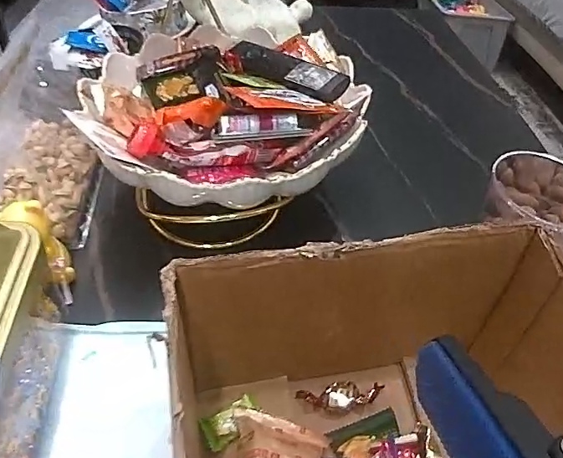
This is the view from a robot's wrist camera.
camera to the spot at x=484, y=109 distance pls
It's 0.686 metres away.

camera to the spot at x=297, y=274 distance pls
It's 0.283 metres away.

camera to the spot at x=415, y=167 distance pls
It's 0.582 metres away.

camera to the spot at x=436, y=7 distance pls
It's 1.497 metres away.

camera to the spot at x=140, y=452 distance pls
It's 0.333 metres away.

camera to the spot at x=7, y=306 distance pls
It's 0.296 metres away.

